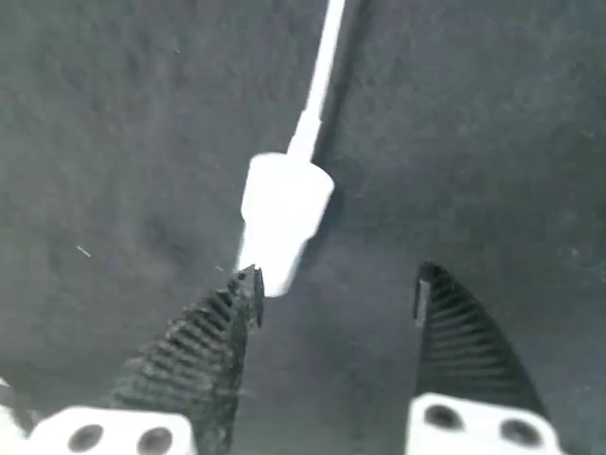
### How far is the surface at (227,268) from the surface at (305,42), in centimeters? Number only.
8.1

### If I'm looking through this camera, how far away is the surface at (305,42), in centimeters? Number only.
12.0

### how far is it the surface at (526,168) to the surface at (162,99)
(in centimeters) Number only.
11.3

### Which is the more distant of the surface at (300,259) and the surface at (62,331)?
surface at (62,331)

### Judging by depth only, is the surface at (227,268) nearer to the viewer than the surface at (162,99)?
no

